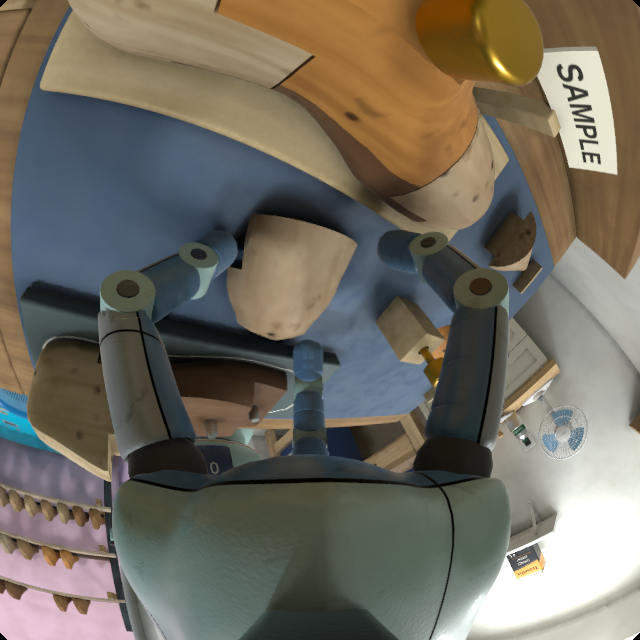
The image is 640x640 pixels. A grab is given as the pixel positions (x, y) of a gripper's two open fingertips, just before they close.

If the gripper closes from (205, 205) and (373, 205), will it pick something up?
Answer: No

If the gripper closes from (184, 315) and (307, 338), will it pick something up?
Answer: No

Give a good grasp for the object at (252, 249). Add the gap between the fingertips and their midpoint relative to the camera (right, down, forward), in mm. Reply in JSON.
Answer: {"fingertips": [[213, 301], [368, 237]], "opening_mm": 90, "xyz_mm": [-15, -27, 138]}

